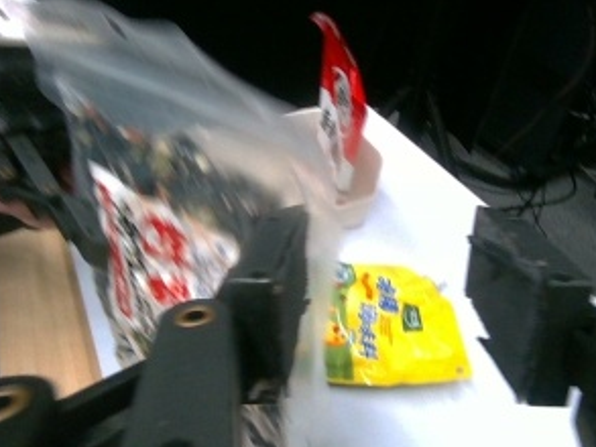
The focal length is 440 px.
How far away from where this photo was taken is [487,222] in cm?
9.1

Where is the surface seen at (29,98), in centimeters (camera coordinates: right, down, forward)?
(-15.3, -7.2, 27.0)

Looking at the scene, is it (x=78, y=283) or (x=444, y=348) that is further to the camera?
(x=78, y=283)

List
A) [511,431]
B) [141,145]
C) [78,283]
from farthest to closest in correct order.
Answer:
[78,283] → [511,431] → [141,145]

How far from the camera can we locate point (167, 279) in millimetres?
198

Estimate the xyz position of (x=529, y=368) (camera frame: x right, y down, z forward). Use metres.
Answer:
(0.040, 0.025, 0.073)

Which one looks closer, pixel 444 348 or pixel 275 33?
pixel 444 348

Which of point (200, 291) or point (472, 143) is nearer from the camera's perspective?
point (200, 291)

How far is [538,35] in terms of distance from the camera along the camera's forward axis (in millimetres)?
1330

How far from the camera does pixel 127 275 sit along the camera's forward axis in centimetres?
22.1

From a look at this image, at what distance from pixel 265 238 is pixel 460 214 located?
53.6 cm

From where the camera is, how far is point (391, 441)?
0.351 m

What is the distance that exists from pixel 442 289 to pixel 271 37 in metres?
1.178

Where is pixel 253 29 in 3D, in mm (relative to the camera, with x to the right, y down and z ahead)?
(-133, -596, 1373)

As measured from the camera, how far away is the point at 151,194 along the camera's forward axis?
0.188 meters

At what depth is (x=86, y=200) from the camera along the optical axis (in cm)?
22.9

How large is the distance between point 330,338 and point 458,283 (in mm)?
177

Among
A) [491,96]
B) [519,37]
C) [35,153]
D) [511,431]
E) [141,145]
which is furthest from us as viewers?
[491,96]

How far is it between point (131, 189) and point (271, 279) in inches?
5.49

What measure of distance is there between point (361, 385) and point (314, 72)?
4.469 feet

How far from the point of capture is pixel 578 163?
1.753m

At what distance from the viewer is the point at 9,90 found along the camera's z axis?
0.261m

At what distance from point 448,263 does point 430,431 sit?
0.672ft
